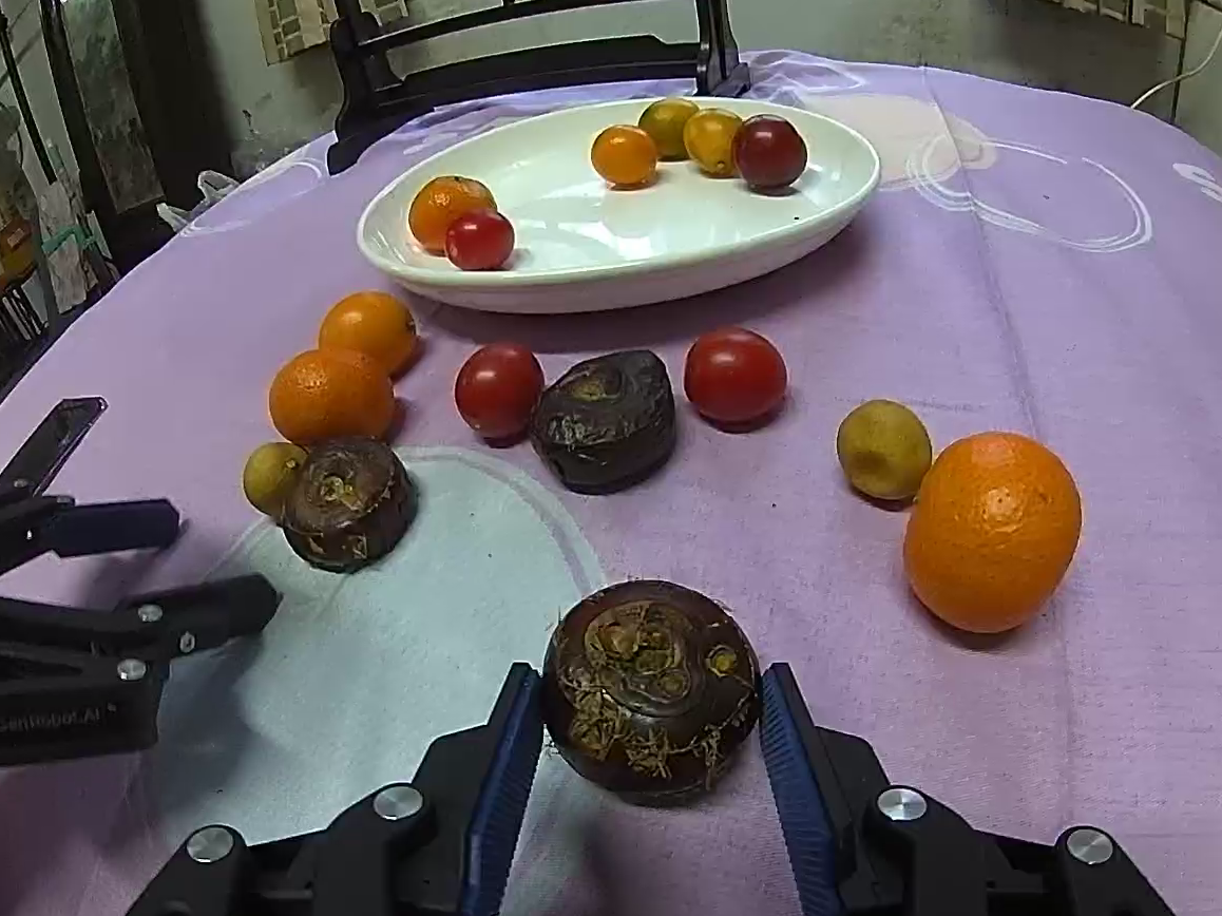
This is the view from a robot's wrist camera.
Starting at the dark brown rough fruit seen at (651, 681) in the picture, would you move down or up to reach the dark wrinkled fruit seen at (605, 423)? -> up
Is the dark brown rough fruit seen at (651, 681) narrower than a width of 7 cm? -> yes
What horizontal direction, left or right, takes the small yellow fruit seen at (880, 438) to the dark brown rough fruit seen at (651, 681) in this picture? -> left
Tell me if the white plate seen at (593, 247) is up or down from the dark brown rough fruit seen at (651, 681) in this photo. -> up
